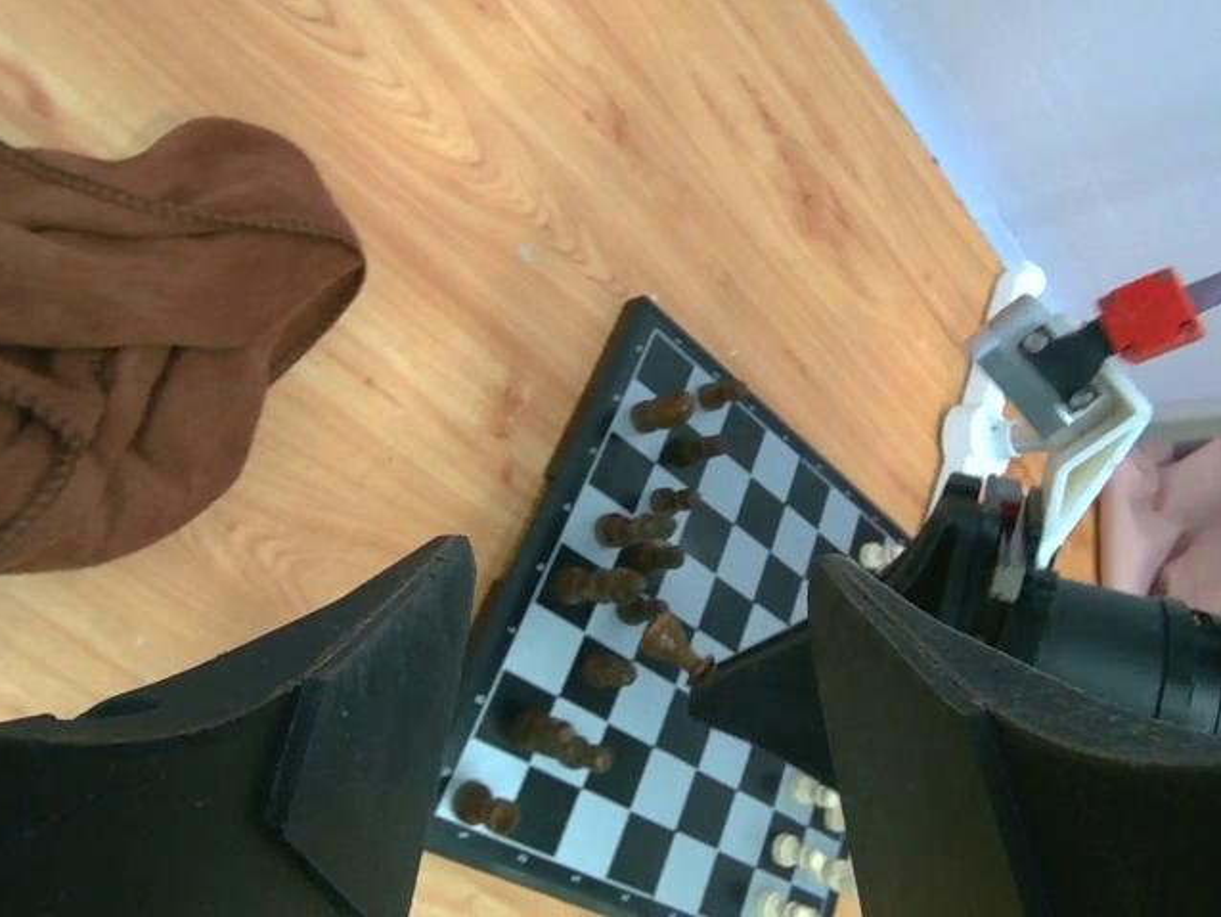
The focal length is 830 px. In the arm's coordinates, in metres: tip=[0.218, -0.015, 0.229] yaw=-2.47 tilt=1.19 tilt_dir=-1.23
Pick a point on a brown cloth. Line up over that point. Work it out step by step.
Brown cloth: pixel (71, 303)
Where the gripper would land: (285, 593)
Offset right in the picture ≈ -0.084 m
Offset up in the picture ≈ 0.085 m
Picture right, in the arm's axes = (cos(yaw), sin(yaw)) = (cos(-2.47), sin(-2.47)) = (-0.783, -0.622)
Picture up, in the arm's axes = (-sin(yaw), cos(yaw)) = (0.622, -0.783)
Move = offset right × picture right + offset up × picture up = -0.084 × (-0.783, -0.622) + 0.085 × (0.622, -0.783) = (0.119, -0.014) m
Target = tip + move = (0.218, -0.015) + (0.119, -0.014) = (0.337, -0.029) m
Length of the move = √(0.119² + (-0.014)²) = 0.120 m
Lined up to begin with (within 0.02 m)? 0.120 ≥ 0.02, so no
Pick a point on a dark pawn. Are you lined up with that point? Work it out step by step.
Dark pawn: pixel (659, 414)
Where the gripper would land: (285, 593)
Offset right in the picture ≈ 0.156 m
Offset up in the picture ≈ 0.092 m
Picture right, in the arm's axes = (cos(yaw), sin(yaw)) = (cos(-2.47), sin(-2.47)) = (-0.783, -0.622)
Picture up, in the arm's axes = (-sin(yaw), cos(yaw)) = (0.622, -0.783)
Move = offset right × picture right + offset up × picture up = 0.156 × (-0.783, -0.622) + 0.092 × (0.622, -0.783) = (-0.065, -0.169) m
Target = tip + move = (0.218, -0.015) + (-0.065, -0.169) = (0.153, -0.184) m
Length of the move = √((-0.065)² + (-0.169)²) = 0.181 m
Lined up (within 0.02 m)? 0.181 ≥ 0.02, so no
